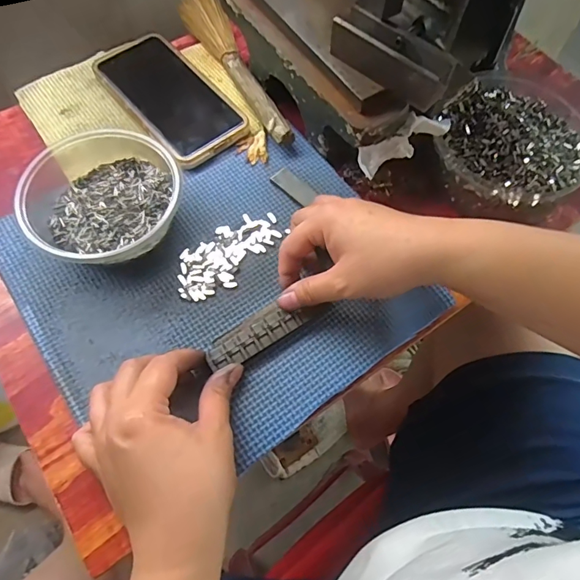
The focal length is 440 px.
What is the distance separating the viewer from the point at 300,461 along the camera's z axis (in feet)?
3.330

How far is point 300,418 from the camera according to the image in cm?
30.9

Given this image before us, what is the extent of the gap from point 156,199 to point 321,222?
0.141 m

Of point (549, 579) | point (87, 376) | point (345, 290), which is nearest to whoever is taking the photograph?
point (549, 579)

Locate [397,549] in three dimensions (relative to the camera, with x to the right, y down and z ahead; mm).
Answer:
(85, 205, 346)

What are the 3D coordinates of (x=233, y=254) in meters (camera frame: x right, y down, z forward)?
(-0.045, -0.028, 0.357)

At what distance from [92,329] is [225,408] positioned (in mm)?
127

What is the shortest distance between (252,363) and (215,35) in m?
0.338

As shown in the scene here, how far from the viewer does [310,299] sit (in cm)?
31.0

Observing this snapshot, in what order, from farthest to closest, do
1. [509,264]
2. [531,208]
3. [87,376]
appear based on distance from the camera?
[531,208] → [87,376] → [509,264]

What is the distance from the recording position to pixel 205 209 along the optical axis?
0.378m

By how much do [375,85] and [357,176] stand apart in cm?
8.2

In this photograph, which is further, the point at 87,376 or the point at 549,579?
the point at 87,376

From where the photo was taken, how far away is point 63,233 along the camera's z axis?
13.69 inches

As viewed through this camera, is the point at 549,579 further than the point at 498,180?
No

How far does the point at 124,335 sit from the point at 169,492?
13.3 centimetres

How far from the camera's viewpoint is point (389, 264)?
0.879 ft

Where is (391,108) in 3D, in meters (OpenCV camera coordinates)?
(0.080, -0.142, 0.344)

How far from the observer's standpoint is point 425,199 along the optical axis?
39.2 centimetres

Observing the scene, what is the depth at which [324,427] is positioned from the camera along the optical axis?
1.047 metres

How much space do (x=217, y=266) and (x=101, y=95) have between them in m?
0.225

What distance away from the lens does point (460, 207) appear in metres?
0.382

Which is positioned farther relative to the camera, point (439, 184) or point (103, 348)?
point (439, 184)
